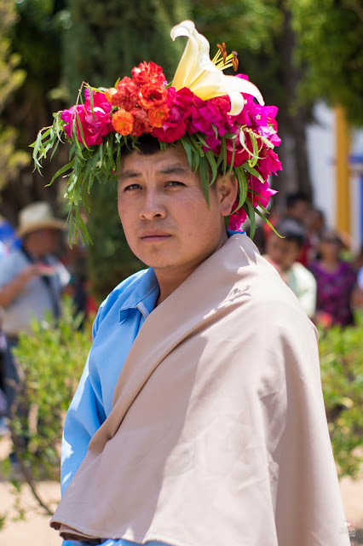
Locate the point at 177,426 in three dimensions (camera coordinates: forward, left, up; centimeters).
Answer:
(333, 1, -36)

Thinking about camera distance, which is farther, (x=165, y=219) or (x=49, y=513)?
(x=49, y=513)

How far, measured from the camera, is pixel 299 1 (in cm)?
1301

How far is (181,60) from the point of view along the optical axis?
3.85 metres

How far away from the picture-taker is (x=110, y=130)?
12.9 ft

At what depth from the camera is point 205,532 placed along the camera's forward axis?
3137 millimetres

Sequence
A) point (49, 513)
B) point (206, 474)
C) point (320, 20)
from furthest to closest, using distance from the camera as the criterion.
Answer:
point (320, 20)
point (49, 513)
point (206, 474)

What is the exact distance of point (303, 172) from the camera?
2912 centimetres

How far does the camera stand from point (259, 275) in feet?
11.9

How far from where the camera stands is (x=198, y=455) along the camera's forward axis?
3244mm

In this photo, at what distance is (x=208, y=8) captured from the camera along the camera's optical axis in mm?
20170

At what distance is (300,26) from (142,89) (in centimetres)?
950

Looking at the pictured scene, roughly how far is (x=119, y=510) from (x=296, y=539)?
44 cm

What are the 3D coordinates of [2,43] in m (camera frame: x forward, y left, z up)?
(14.86, 1.88, 2.41)

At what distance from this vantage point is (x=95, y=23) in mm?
12084

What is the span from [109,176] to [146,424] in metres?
1.03

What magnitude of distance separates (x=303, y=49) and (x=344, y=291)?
2321 millimetres

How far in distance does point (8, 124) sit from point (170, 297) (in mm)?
21954

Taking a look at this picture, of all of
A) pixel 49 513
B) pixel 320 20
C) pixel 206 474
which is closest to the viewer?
pixel 206 474

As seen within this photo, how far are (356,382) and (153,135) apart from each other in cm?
449

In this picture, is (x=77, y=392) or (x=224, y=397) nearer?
(x=224, y=397)

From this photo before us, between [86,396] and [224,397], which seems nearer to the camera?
[224,397]

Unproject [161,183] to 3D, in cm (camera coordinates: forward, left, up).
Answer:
(380, 5, 24)
